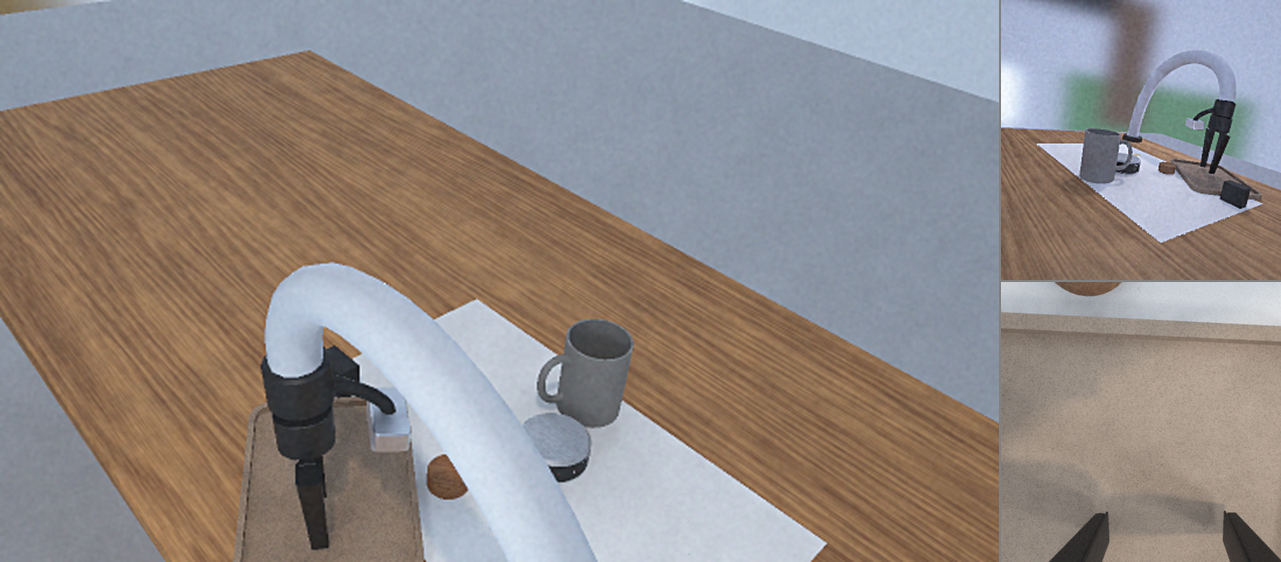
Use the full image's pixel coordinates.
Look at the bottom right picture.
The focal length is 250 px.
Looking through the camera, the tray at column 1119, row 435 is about 13.2 centimeters away.
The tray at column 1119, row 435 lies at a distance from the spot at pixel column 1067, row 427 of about 2.8 centimeters.
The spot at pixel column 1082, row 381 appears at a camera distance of 13.1 centimeters.
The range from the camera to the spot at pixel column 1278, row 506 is 12.8 centimeters.
